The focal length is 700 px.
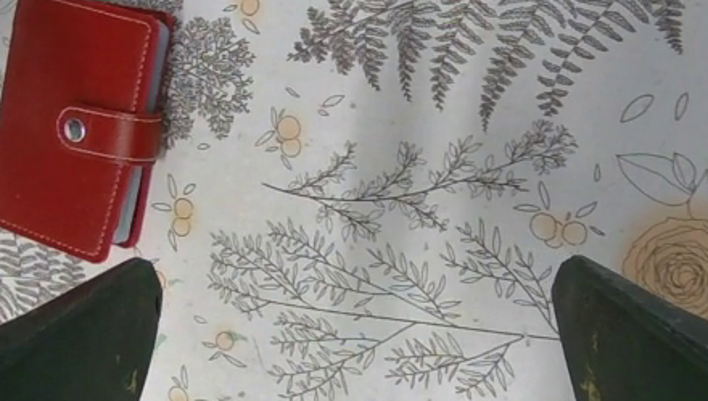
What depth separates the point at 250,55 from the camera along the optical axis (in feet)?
0.924

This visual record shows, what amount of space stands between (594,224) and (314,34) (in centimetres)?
12.6

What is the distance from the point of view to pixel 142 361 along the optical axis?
0.140 meters

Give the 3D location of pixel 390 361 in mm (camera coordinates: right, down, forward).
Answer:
(14, 61, 266)

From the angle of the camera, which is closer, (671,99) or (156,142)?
(671,99)

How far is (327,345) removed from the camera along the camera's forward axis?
0.276 m

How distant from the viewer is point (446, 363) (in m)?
0.257

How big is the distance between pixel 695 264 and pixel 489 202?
2.74 inches

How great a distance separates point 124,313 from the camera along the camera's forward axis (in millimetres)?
129

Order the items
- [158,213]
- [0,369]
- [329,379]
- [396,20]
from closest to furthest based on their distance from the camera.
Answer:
[0,369] → [396,20] → [329,379] → [158,213]

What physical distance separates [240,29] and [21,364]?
0.212 metres

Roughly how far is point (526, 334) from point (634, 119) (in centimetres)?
8.2

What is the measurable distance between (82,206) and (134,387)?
6.81 inches

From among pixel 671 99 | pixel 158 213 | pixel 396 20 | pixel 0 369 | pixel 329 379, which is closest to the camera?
pixel 0 369

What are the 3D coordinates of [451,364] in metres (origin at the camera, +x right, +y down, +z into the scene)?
(0.036, 0.060, 0.257)

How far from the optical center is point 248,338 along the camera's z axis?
29.0cm

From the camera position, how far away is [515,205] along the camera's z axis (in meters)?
0.244

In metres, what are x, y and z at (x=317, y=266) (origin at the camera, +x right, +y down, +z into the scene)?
(-0.014, 0.026, 0.276)

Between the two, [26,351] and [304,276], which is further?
[304,276]

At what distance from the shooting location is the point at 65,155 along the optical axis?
0.291 metres

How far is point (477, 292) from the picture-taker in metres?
0.251

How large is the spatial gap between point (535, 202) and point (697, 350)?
15.3cm

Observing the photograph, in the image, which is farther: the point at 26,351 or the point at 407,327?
the point at 407,327
